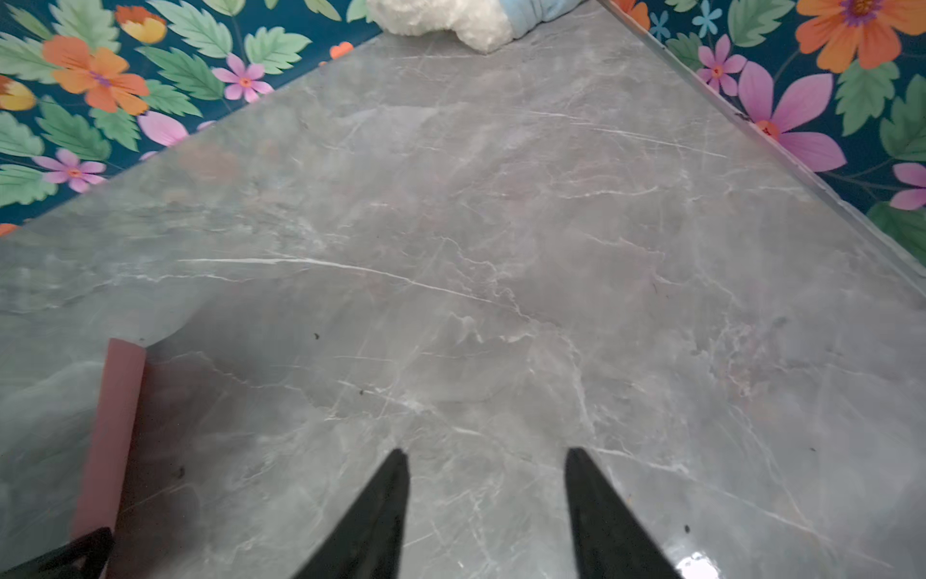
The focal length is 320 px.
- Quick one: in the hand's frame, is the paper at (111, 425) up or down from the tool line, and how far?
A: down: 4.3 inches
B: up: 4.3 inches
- A
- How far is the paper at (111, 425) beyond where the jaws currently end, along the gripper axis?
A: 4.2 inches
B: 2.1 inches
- A
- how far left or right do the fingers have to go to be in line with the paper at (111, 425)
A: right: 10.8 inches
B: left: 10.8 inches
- B
